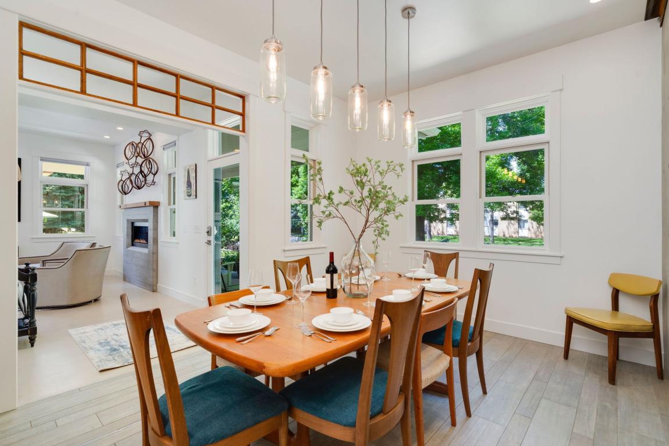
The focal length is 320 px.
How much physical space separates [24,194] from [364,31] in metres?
7.39

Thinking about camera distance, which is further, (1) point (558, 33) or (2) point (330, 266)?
(1) point (558, 33)

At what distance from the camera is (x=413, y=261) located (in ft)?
8.31

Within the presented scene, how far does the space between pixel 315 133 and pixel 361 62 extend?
3.88 ft

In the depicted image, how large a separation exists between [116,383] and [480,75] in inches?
183

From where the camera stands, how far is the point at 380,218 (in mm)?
2167

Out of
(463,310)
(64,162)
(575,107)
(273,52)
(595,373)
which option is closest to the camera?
(273,52)

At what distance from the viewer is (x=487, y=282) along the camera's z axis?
6.82 feet

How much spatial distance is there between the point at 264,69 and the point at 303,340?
1.50 m

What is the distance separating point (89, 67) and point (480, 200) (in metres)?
3.94

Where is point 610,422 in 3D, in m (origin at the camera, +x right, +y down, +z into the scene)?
(1.71, 1.23, 1.97)

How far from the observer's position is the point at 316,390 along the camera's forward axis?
146 centimetres

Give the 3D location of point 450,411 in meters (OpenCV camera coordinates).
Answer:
(0.71, 1.15, 1.95)

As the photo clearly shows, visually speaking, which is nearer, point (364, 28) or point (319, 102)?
point (319, 102)

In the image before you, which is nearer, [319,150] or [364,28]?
[364,28]

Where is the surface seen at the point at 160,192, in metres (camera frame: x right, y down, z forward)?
(-3.03, -0.53, 5.70)

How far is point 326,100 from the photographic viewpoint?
81.9 inches

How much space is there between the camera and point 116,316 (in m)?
4.30

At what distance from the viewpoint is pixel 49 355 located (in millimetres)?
3031

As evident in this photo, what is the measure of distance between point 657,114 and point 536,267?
165 cm

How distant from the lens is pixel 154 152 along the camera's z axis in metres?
5.89

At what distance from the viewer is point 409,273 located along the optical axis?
9.36 ft

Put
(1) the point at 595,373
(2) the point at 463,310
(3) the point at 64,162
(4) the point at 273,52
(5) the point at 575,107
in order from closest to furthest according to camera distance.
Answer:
(4) the point at 273,52, (1) the point at 595,373, (5) the point at 575,107, (2) the point at 463,310, (3) the point at 64,162
